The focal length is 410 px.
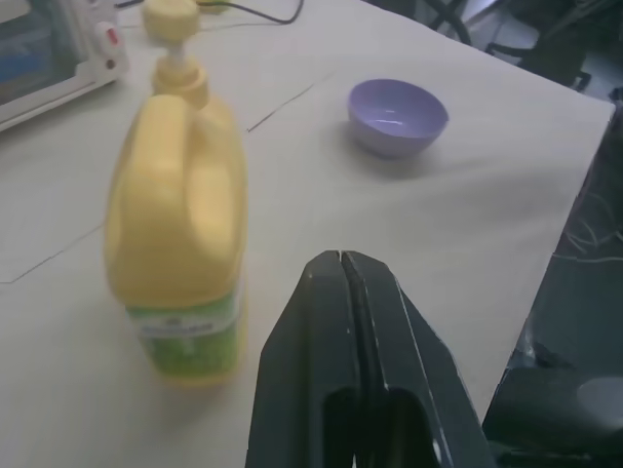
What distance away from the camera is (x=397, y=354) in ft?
0.201

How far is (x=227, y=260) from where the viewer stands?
189mm

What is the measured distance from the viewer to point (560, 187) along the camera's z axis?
0.515m

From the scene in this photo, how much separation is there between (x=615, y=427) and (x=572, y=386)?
0.055 metres

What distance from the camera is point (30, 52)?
1.405ft

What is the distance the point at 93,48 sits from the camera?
1.559 feet

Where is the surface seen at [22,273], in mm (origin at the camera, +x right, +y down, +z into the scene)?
(-255, 35, 352)

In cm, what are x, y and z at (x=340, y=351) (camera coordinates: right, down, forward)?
(0.4, 1.8, 6.2)

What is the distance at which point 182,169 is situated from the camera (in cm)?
17.1

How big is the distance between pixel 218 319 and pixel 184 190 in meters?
0.090

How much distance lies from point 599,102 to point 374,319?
811 millimetres

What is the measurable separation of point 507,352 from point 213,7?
711 millimetres

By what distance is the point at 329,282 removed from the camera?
75 mm

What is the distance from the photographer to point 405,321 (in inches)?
2.66

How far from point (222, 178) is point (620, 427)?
486mm

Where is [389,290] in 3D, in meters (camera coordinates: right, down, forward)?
(0.014, 0.010, 0.074)

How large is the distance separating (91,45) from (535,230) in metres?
0.560

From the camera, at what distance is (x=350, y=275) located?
78 millimetres
